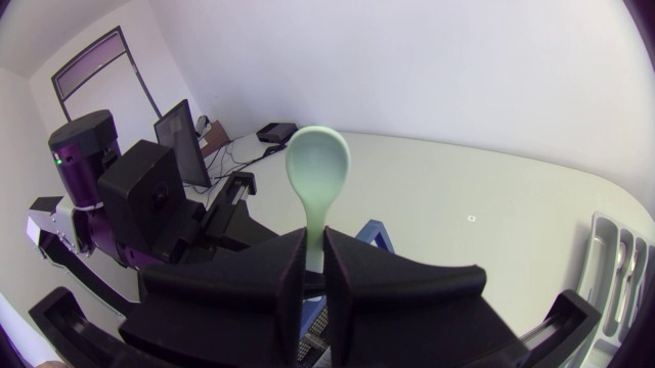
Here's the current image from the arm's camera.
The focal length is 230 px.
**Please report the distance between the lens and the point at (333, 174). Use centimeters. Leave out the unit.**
9.8

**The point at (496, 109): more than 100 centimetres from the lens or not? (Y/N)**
N

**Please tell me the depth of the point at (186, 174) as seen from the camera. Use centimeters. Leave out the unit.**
102.7

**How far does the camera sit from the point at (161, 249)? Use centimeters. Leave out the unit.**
10.4

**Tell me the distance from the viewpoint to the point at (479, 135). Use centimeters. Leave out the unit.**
55.8

